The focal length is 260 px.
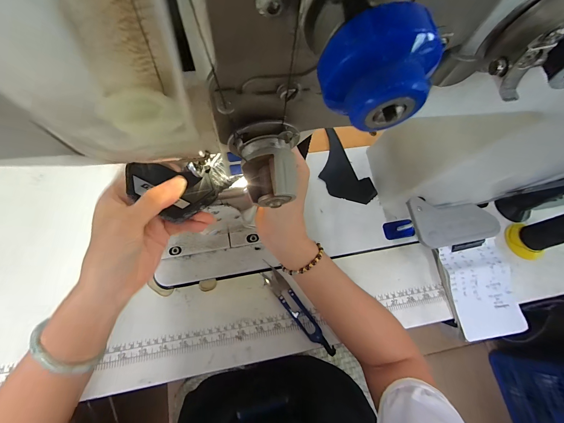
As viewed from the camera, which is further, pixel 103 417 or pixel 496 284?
pixel 103 417

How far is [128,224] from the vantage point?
0.202 meters

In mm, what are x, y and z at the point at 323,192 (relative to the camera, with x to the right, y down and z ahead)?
(69, -31, 440)

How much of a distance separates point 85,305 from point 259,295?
0.220 metres

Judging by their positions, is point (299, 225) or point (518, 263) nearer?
point (299, 225)

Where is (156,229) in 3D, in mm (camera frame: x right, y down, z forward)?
(-116, 17, 245)

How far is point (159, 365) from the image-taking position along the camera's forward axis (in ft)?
1.143

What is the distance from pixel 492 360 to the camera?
1.439 metres

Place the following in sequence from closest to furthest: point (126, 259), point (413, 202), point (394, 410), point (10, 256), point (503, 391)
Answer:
1. point (126, 259)
2. point (394, 410)
3. point (413, 202)
4. point (10, 256)
5. point (503, 391)

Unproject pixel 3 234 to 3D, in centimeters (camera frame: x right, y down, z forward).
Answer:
(-43.2, 3.5, 40.8)

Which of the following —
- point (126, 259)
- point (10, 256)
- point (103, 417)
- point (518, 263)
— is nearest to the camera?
point (126, 259)

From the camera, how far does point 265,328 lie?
1.215ft

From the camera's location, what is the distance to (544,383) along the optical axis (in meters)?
1.142

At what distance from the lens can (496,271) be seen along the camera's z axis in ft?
1.375

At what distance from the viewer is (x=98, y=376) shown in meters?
0.341

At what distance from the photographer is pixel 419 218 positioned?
1.133 feet

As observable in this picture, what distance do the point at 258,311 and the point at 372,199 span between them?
0.860 ft

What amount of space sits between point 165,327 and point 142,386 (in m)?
0.073

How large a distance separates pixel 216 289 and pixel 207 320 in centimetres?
4.3

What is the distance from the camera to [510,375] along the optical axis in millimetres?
1322

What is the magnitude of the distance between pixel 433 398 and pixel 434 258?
23.1cm
